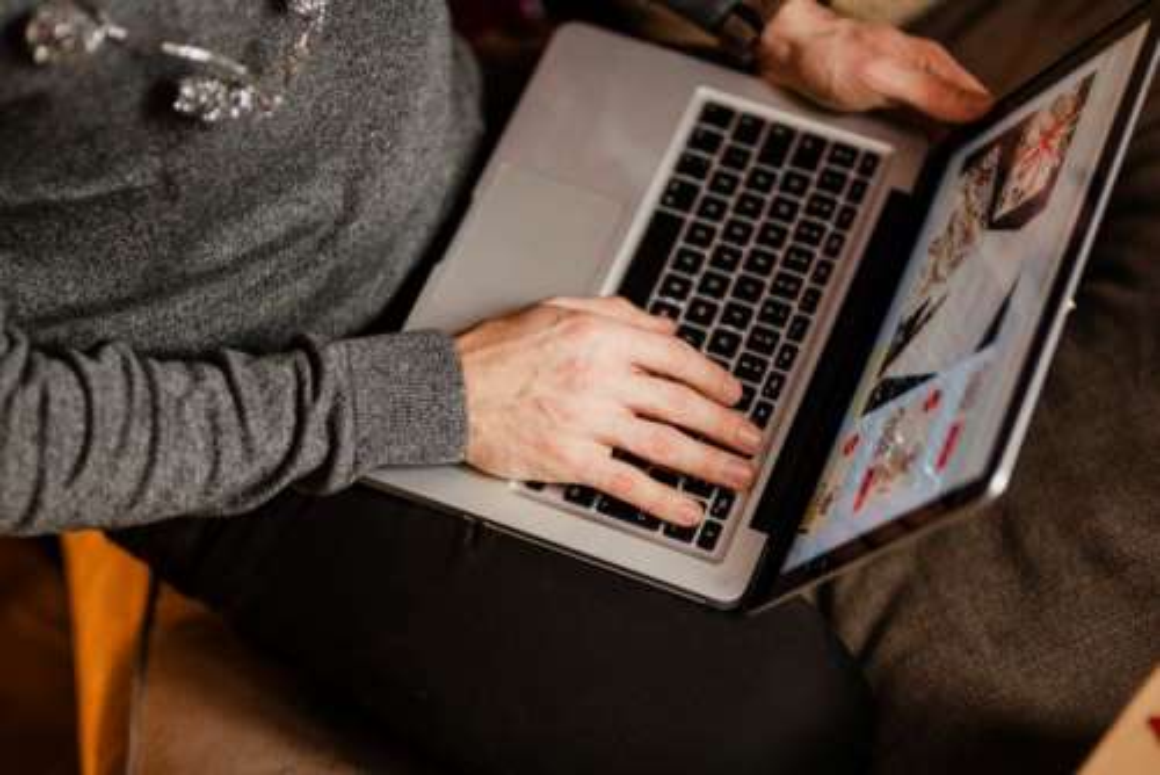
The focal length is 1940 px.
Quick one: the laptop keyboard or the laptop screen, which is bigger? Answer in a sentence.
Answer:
The laptop screen is physically larger.
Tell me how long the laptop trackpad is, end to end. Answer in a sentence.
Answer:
That's around 0.133 m.
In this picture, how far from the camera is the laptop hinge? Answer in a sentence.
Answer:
Its depth is about 1.035 m.
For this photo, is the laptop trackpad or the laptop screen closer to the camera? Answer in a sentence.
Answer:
The closer one is the laptop screen.
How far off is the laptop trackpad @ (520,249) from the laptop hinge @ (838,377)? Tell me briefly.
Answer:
0.190 m or so.
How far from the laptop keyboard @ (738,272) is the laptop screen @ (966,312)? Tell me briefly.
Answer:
Roughly 0.164 m.
